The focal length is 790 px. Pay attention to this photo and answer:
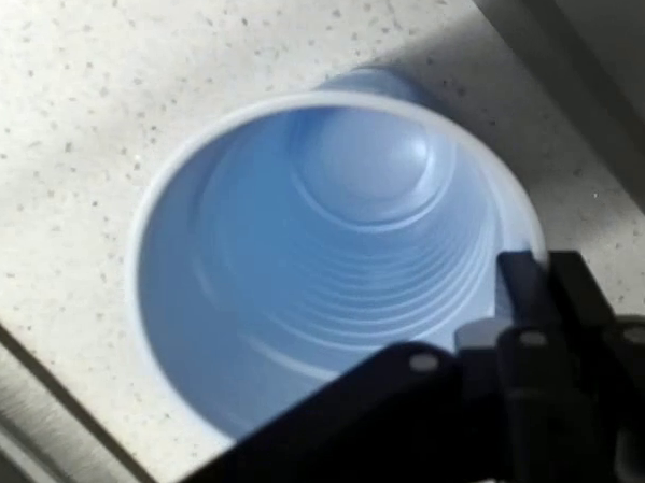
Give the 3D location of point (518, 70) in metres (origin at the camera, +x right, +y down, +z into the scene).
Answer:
(0.069, -0.060, 0.269)

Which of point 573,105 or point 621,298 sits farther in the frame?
point 621,298

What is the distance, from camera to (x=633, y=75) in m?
0.26

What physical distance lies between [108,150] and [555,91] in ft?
0.53

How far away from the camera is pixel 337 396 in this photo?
11.3cm

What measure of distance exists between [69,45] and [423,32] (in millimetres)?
123

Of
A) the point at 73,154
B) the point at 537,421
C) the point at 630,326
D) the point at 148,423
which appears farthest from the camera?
the point at 148,423

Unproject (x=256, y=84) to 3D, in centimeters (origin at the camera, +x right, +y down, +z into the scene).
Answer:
(-2.3, -5.6, 28.0)

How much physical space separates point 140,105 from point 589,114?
158 millimetres

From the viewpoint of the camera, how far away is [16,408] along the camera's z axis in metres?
0.35

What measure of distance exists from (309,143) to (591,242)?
0.12 meters

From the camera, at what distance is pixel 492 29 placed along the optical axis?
0.26 m

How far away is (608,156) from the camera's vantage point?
0.26m

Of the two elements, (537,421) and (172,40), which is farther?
(172,40)

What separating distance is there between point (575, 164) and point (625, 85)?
0.03 meters

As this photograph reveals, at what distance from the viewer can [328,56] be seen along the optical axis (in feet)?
0.90

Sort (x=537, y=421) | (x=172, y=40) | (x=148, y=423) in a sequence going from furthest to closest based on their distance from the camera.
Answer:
1. (x=148, y=423)
2. (x=172, y=40)
3. (x=537, y=421)

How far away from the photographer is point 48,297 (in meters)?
0.33

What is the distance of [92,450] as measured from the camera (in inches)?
14.08

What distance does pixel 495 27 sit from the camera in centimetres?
24.8

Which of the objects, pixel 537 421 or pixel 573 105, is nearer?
pixel 537 421

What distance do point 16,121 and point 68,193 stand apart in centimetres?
3.1

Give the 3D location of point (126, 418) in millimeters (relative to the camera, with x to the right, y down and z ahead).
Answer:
(-83, 76, 349)
